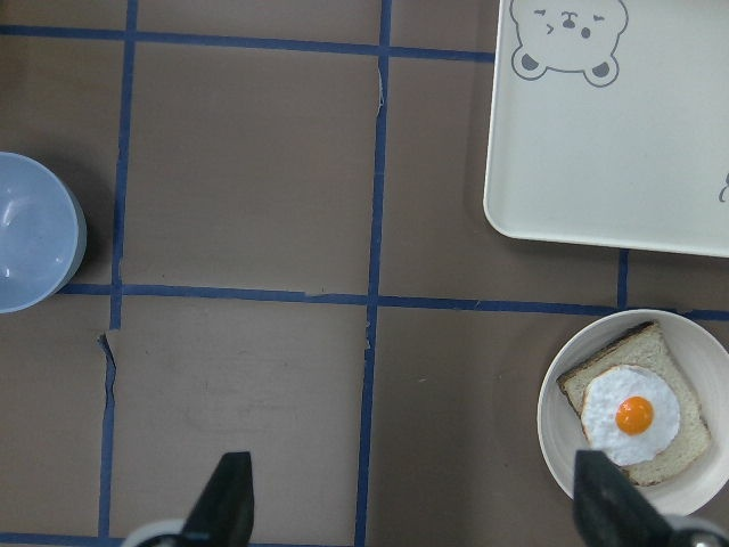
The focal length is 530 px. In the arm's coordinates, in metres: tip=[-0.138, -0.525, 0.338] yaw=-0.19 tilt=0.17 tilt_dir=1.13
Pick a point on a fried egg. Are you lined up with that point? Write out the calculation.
Fried egg: pixel (631, 410)
Spot straight below the gripper: (369, 354)
Error right in the image ≈ 0.234 m
Error up in the image ≈ -0.052 m
Image right, in the arm's axes = (cos(yaw), sin(yaw)) = (cos(-0.19), sin(-0.19)) = (0.982, -0.189)
Image up, in the arm's axes = (-sin(yaw), cos(yaw)) = (0.189, 0.982)
Move = error right * image right + error up * image up = 0.234 * (0.982, -0.189) + (-0.052) * (0.189, 0.982) = (0.220, -0.095) m
Target = tip + move = (-0.138, -0.525) + (0.220, -0.095) = (0.082, -0.620) m
Length of the move = sqrt(0.220^2 + (-0.095)^2) = 0.240 m
Lined up (within 0.02 m)? 0.240 >= 0.02, so no
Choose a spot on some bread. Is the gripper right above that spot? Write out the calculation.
Bread: pixel (641, 347)
Spot straight below the gripper: (369, 354)
Error right in the image ≈ 0.252 m
Error up in the image ≈ 0.005 m
Image right, in the arm's axes = (cos(yaw), sin(yaw)) = (cos(-0.19), sin(-0.19)) = (0.982, -0.189)
Image up, in the arm's axes = (-sin(yaw), cos(yaw)) = (0.189, 0.982)
Move = error right * image right + error up * image up = 0.252 * (0.982, -0.189) + 0.005 * (0.189, 0.982) = (0.248, -0.043) m
Target = tip + move = (-0.138, -0.525) + (0.248, -0.043) = (0.110, -0.568) m
Length of the move = sqrt(0.248^2 + (-0.043)^2) = 0.252 m
Lined up (within 0.02 m)? 0.252 >= 0.02, so no
